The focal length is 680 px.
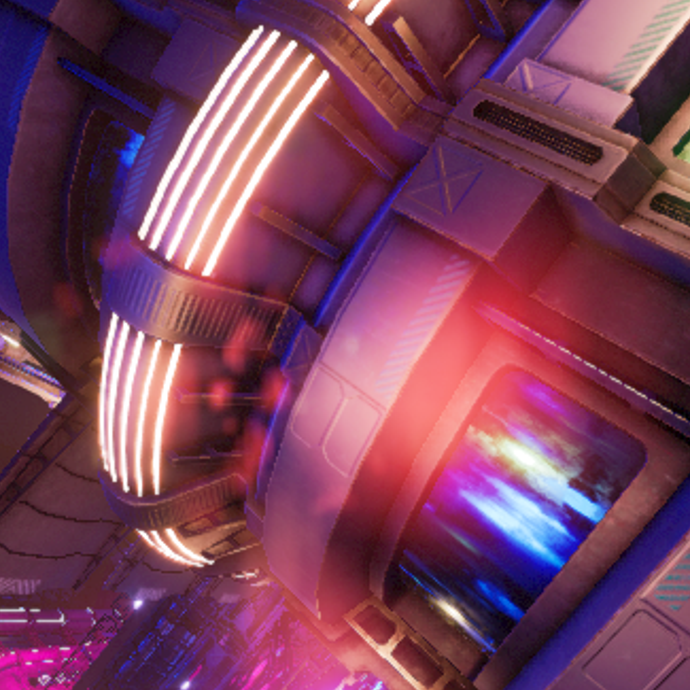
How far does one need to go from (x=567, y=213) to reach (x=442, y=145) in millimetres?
844

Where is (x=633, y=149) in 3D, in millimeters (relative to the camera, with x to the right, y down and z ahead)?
(1513, -1036, 4043)

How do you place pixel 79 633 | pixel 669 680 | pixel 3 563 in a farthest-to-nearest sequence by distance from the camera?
pixel 79 633 > pixel 3 563 > pixel 669 680

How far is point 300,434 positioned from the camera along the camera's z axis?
495 cm

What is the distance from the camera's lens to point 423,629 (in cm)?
650

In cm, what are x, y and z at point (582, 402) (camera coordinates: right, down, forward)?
(143, 37, 447)

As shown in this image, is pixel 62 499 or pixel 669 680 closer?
pixel 669 680

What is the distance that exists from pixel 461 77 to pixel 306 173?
1.45 m

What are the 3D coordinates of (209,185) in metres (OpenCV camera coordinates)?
(-0.99, -1.11, 4.78)

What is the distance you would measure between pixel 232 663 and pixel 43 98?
3084 centimetres

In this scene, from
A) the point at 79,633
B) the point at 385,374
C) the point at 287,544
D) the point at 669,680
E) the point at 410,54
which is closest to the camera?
the point at 669,680

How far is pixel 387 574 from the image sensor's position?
5.87m

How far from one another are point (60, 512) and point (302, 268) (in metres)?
8.63

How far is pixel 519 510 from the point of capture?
16.1 feet

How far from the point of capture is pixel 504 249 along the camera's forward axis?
13.5ft

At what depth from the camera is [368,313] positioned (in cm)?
456

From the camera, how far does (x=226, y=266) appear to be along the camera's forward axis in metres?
5.04

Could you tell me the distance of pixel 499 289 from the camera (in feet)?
14.9

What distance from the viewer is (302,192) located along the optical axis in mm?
5144

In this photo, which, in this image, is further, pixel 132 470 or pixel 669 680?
pixel 132 470

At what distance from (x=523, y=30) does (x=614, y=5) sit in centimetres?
71

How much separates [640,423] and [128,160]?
510 centimetres

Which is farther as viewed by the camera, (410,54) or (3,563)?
(3,563)
